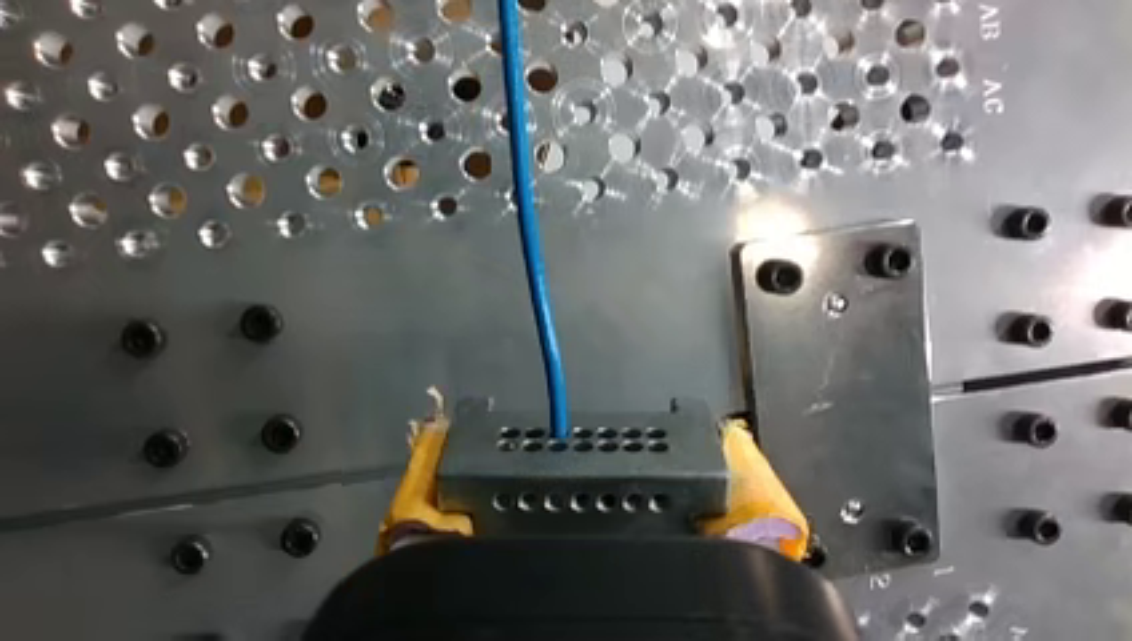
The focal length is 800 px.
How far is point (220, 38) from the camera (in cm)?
20.4
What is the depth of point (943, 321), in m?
0.229
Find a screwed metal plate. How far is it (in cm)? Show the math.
Location: (834, 327)
Opposite edges: (826, 233), (864, 570)
Size in pixels = √((864 − 826)² + (570 − 233)²) = 339 px
Physical size ≈ 9.7 cm
Depth = focal length × physical size / size in pixels = 800 × 9.7 / 339 = 22.9 cm
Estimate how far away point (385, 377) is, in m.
0.219
